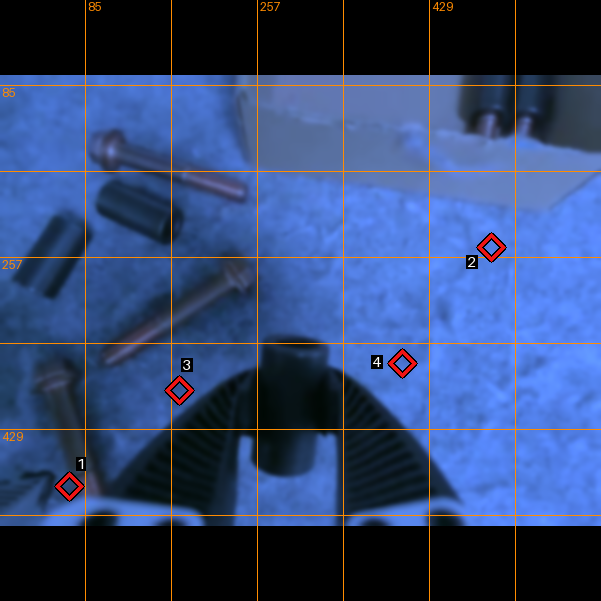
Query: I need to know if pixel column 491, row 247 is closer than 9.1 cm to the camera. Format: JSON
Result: {"estimate": false}
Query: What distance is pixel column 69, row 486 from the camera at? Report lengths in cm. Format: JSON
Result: {"estimate_cm": 17.6}
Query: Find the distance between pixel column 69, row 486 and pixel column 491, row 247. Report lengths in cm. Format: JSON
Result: {"estimate_cm": 21.8}
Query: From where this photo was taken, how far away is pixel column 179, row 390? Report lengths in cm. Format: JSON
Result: {"estimate_cm": 18.7}
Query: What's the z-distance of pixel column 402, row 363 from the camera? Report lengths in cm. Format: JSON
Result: {"estimate_cm": 19.4}
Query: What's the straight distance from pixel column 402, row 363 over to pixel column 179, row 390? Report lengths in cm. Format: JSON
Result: {"estimate_cm": 10.0}
